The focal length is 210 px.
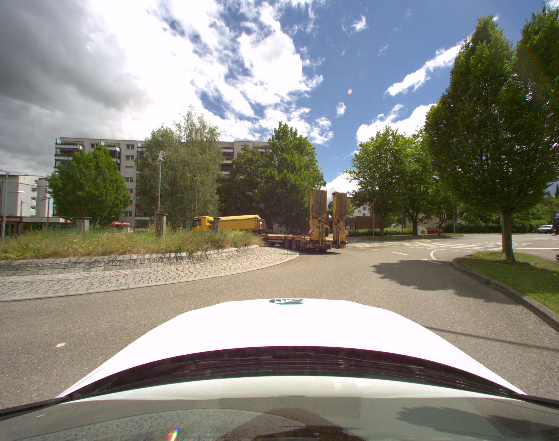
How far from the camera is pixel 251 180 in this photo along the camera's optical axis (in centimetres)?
3052

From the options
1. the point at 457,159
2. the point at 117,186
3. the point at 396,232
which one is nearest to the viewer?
the point at 457,159

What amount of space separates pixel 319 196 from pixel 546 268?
8518 millimetres

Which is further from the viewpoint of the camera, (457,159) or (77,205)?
(77,205)

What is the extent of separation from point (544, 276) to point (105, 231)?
1346 cm

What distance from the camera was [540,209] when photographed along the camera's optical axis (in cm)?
5002

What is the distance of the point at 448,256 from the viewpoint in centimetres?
1083

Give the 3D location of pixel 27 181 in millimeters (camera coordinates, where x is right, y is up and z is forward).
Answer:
(-75669, 11045, 61809)

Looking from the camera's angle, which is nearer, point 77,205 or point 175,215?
point 77,205

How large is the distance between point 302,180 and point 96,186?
21197mm

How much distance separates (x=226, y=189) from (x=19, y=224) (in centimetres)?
3068

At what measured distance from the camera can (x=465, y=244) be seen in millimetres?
17627

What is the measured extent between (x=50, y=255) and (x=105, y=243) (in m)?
1.36

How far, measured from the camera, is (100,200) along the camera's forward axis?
20.5m

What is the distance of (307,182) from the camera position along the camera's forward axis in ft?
81.3

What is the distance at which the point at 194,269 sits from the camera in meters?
6.34

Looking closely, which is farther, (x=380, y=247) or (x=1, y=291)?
(x=380, y=247)

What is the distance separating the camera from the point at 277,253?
10456mm

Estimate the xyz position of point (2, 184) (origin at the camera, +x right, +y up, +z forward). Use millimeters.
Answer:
(-79809, 9791, 59490)

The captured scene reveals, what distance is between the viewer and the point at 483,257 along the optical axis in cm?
926

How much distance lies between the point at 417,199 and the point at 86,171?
133ft

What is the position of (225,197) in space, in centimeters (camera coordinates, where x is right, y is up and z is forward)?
(-793, 289, 2842)

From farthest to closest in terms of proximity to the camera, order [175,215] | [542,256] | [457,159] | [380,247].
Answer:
[175,215] > [380,247] > [542,256] > [457,159]
